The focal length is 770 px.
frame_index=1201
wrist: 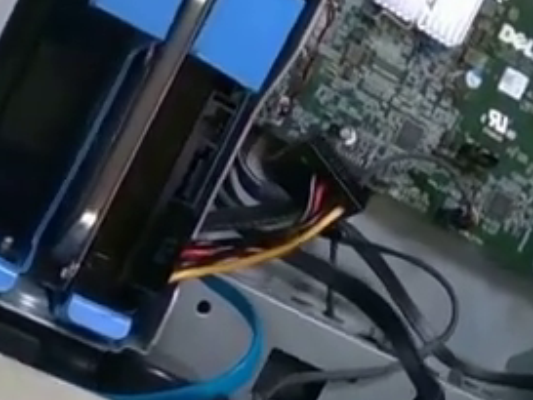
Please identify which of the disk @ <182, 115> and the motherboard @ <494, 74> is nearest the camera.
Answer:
The disk
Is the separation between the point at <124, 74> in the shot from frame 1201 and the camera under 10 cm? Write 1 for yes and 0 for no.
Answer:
0
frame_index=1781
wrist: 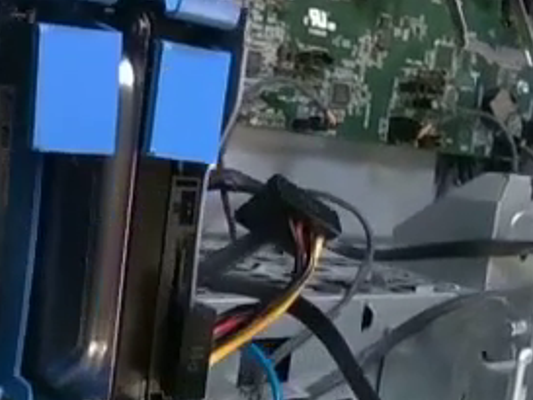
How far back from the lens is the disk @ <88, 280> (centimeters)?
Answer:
About 18.0 cm
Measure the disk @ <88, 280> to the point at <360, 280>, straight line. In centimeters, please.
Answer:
About 15.4 cm
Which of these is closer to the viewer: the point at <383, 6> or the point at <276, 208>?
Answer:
The point at <276, 208>
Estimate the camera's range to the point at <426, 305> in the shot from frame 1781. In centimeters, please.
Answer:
About 33.0 cm
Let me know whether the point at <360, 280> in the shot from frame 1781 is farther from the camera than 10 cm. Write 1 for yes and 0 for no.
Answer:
1
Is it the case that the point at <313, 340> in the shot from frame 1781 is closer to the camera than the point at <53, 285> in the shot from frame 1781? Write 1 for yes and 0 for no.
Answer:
0
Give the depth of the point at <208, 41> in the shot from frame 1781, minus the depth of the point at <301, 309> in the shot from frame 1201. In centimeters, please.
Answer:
-9.2 cm
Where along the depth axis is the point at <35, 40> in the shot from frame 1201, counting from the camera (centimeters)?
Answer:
About 32.3 cm
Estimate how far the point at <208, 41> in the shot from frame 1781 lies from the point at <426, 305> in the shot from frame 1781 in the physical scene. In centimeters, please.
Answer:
About 18.6 cm
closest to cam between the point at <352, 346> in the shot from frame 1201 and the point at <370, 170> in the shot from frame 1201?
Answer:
The point at <352, 346> in the shot from frame 1201
